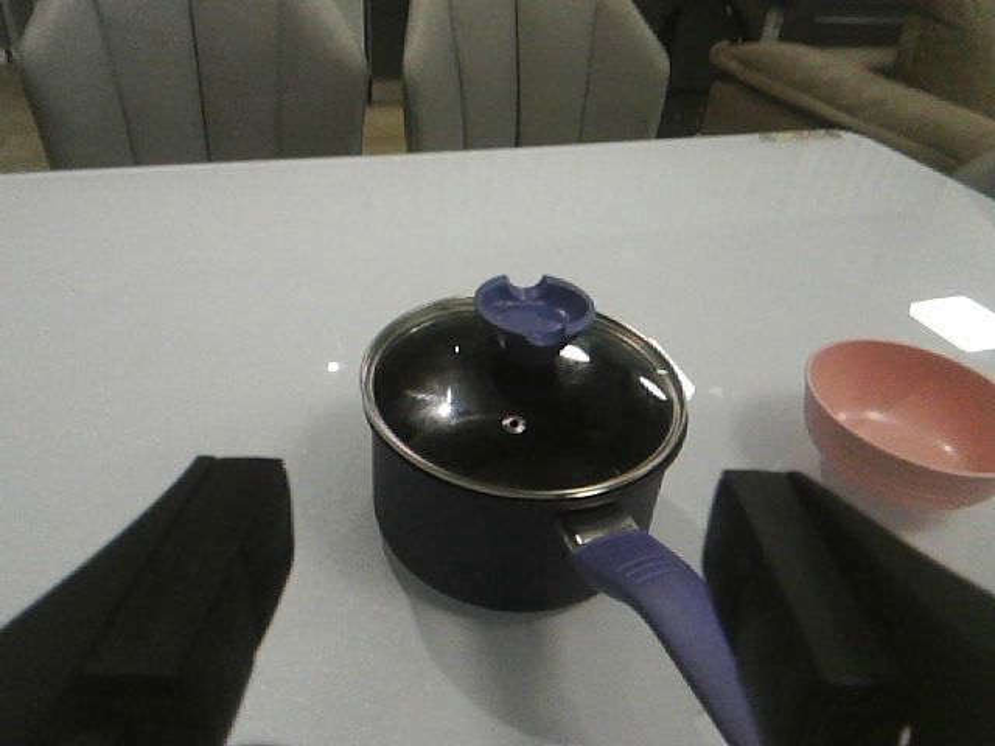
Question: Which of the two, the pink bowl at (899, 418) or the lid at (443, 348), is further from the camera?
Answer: The pink bowl.

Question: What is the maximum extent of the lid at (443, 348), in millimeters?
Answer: Approx. 165 millimeters.

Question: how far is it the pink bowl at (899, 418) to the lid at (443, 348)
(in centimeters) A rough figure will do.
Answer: Approx. 33 centimeters.

